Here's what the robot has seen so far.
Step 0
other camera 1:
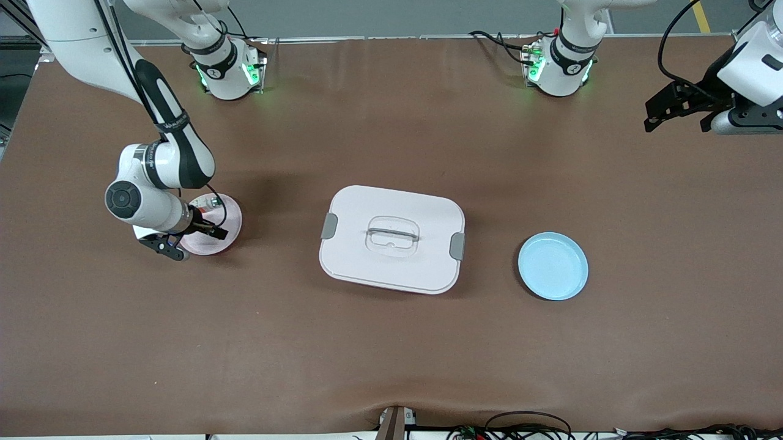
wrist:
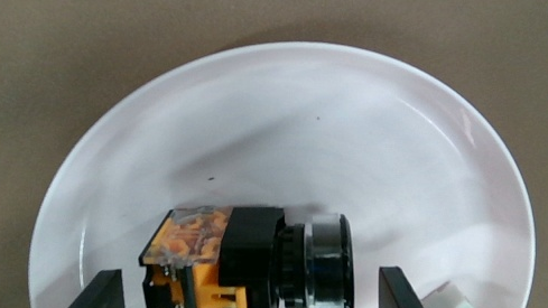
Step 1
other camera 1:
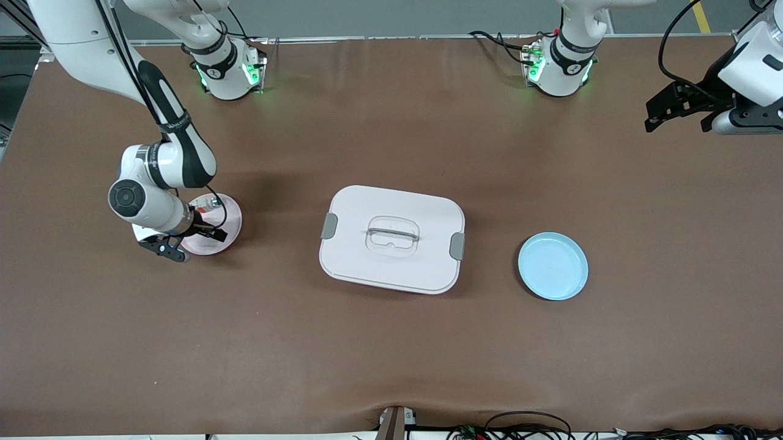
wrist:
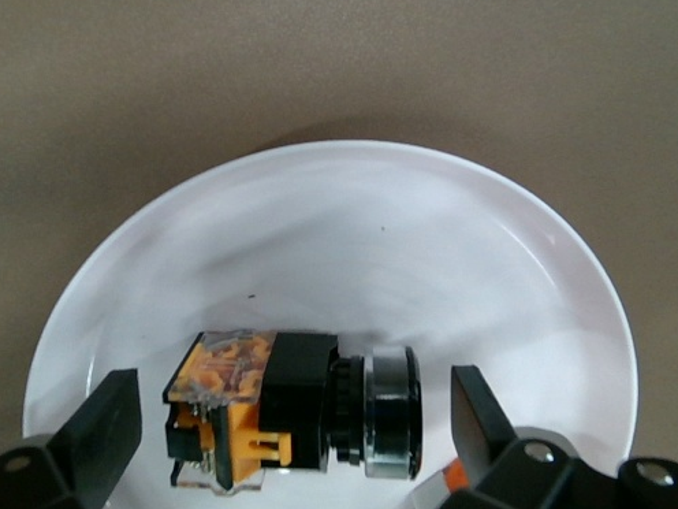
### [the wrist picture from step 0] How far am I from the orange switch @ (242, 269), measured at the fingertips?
3.3 centimeters

